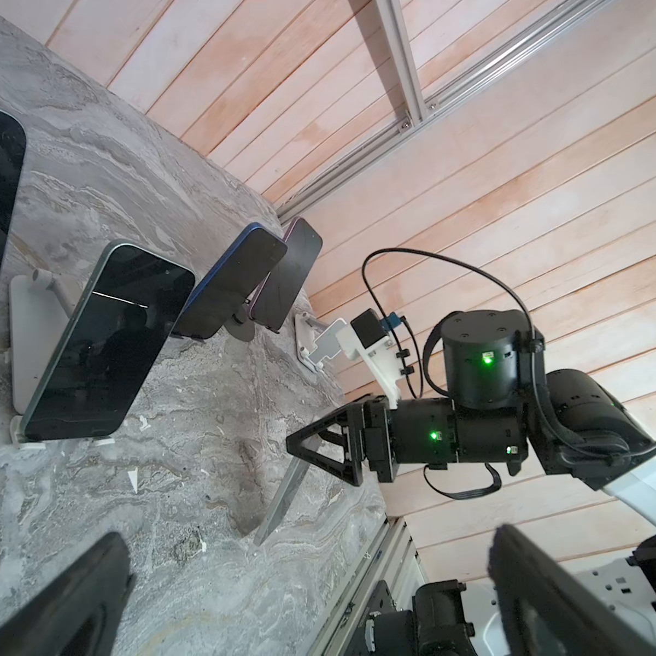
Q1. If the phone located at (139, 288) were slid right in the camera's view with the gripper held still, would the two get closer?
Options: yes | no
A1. yes

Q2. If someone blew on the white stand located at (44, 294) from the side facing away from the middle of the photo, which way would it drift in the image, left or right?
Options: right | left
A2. right

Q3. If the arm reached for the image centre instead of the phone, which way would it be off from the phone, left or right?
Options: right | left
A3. right

